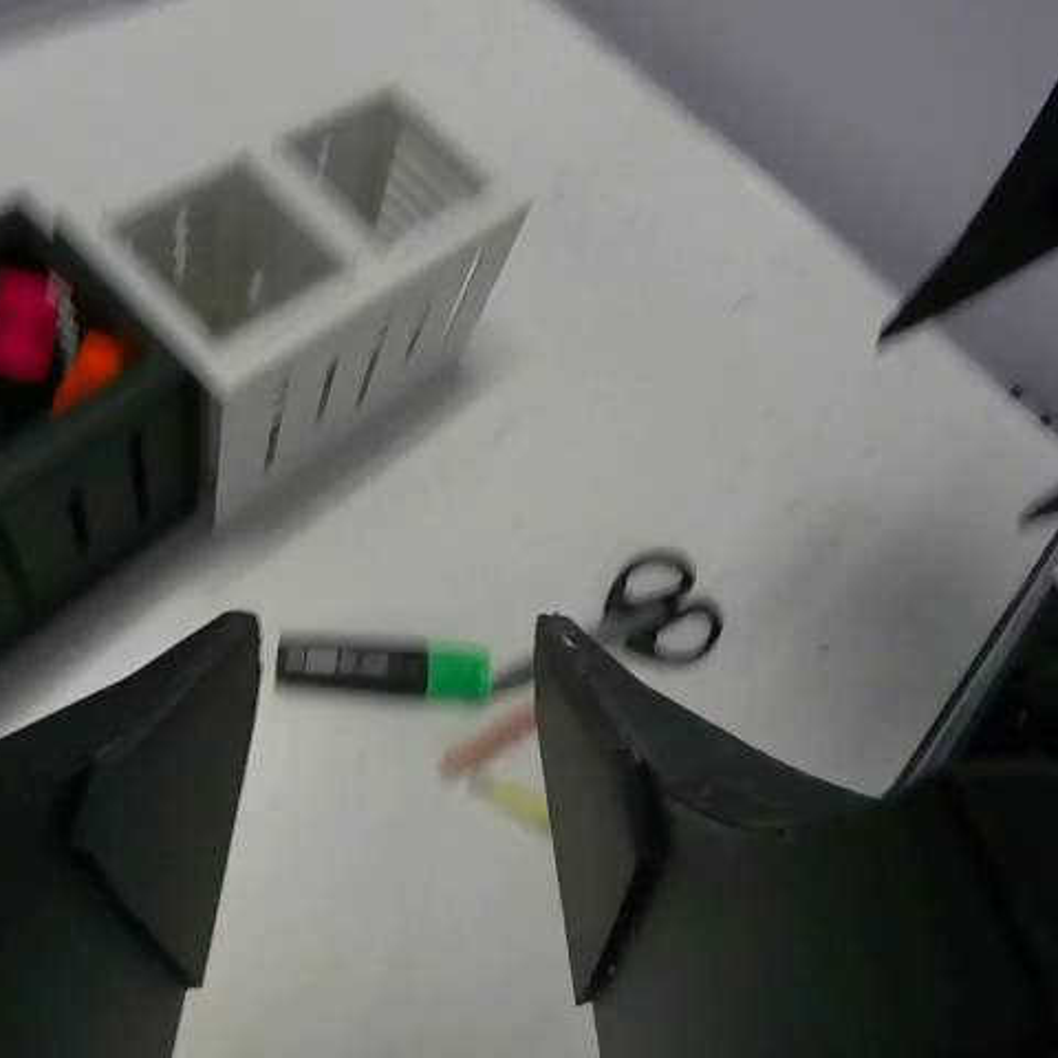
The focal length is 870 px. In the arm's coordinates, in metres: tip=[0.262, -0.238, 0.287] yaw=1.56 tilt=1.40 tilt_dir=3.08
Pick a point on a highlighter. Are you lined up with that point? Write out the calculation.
Highlighter: pixel (386, 666)
Going straight down, the gripper lands at: (262, 867)
Error right in the image: about 0.050 m
Error up in the image: about 0.092 m
Image right, in the arm's axes = (cos(yaw), sin(yaw)) = (cos(1.56), sin(1.56)) = (0.011, 1.000)
Image up, in the arm's axes = (-sin(yaw), cos(yaw)) = (-1.000, 0.011)
Move = error right * image right + error up * image up = 0.050 * (0.011, 1.000) + 0.092 * (-1.000, 0.011) = (-0.091, 0.051) m
Goal = tip + move = (0.262, -0.238) + (-0.091, 0.051) = (0.171, -0.187) m
Length of the move = sqrt((-0.091)^2 + 0.051^2) = 0.104 m
Lined up (within 0.02 m)? 0.104 >= 0.02, so no
